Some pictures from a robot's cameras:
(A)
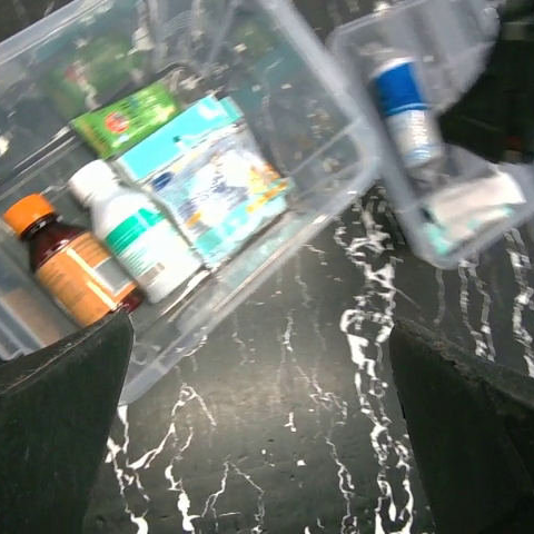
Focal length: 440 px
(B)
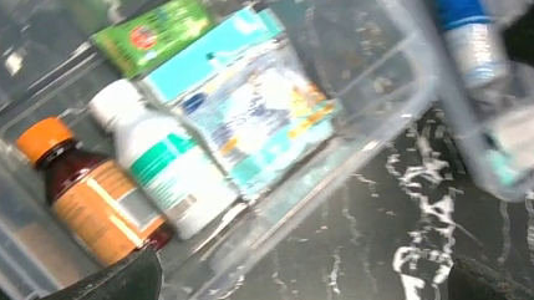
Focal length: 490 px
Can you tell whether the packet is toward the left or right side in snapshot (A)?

left

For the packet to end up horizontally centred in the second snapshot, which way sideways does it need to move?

right

